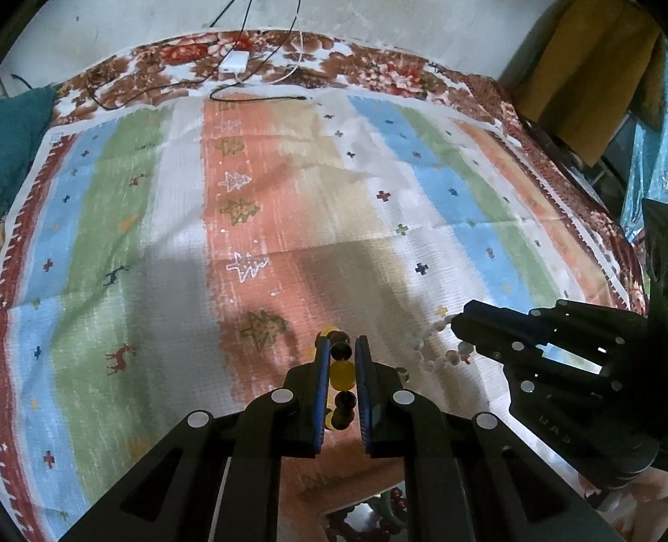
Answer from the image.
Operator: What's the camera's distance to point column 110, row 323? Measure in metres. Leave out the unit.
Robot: 0.185
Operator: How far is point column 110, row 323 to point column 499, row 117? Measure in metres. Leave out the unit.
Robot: 1.234
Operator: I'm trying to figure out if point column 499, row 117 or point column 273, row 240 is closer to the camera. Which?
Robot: point column 273, row 240
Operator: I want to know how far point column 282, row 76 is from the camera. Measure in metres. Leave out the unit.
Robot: 0.518
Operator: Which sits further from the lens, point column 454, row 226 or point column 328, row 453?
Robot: point column 454, row 226
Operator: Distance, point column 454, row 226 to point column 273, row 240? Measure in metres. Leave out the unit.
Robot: 0.255
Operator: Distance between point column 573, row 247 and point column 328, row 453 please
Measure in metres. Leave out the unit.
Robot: 0.727
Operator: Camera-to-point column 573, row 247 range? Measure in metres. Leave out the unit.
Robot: 0.492
